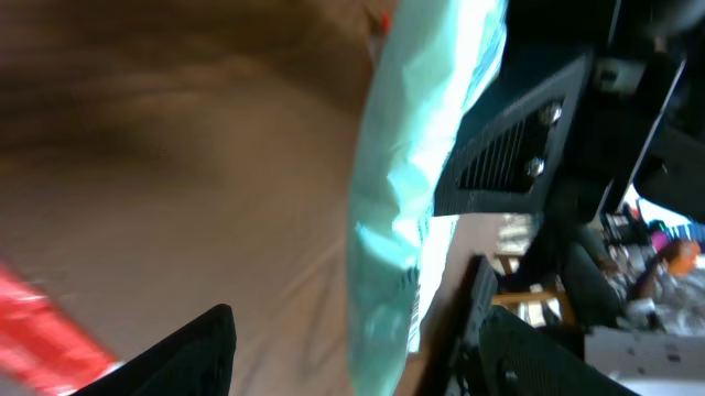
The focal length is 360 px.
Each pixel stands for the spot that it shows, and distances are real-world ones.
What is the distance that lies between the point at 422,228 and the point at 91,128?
216 millimetres

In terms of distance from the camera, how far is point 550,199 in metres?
0.150

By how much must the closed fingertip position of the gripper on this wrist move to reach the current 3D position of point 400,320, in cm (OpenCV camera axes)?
(1.3, -0.3, -0.4)

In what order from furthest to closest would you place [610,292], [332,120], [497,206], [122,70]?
[610,292] > [332,120] > [122,70] > [497,206]

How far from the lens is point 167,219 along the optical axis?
9.14 inches

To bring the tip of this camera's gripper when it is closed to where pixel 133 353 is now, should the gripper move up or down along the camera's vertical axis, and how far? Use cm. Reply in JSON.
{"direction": "down", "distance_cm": 5.5}

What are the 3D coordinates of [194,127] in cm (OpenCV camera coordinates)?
(-11.7, -5.2, 26.0)

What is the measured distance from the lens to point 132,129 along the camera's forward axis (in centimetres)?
22.7

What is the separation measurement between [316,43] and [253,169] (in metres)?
0.183

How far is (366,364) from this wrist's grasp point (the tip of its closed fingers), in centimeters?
1.3

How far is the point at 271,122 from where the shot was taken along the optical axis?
31.9 centimetres

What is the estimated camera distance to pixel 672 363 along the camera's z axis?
30.3cm

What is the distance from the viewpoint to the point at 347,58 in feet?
1.430

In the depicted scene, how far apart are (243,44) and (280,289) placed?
21.4 centimetres

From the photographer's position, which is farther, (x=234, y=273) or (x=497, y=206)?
(x=234, y=273)

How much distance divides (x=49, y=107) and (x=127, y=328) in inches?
5.15

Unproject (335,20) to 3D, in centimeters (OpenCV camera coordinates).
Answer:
(-2.4, -21.7, 43.2)

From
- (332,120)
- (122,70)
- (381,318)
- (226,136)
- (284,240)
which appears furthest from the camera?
(332,120)

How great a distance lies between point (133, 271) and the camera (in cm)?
21.1

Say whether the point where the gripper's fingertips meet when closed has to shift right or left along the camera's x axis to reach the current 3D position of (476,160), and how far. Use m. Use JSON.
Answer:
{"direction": "right", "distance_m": 0.040}

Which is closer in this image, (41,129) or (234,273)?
(41,129)

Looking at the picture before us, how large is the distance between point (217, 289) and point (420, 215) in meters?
0.207

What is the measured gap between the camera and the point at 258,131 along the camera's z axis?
12.04 inches

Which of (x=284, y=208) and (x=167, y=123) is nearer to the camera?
(x=167, y=123)

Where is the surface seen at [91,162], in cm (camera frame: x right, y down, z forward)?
(-15.3, -2.1, 20.5)

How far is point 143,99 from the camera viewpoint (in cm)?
23.6

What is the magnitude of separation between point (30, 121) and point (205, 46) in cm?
13.5
